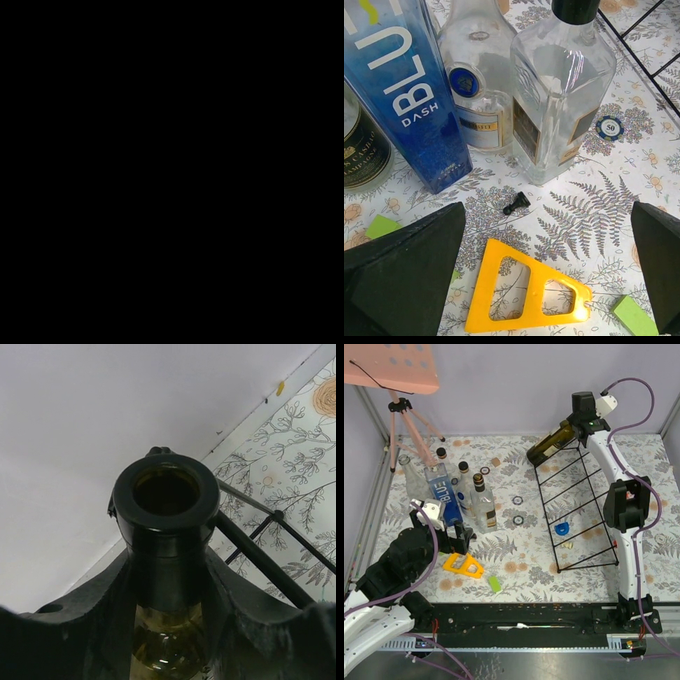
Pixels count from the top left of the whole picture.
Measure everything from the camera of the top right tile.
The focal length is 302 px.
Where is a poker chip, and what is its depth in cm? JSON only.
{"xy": [609, 127], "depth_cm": 42.6}
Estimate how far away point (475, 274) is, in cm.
33.3
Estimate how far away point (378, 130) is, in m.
0.308
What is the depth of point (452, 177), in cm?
35.1
